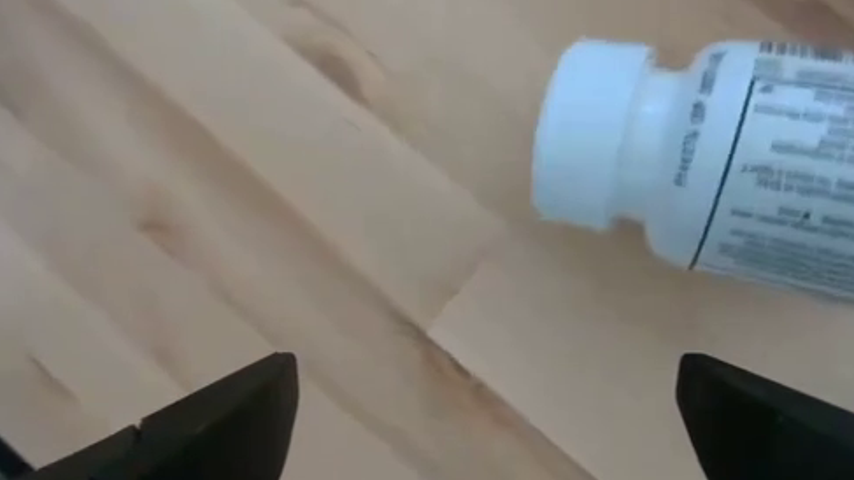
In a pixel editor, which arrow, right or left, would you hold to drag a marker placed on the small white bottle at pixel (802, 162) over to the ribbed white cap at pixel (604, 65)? left
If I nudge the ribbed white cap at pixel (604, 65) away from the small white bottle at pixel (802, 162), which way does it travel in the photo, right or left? left
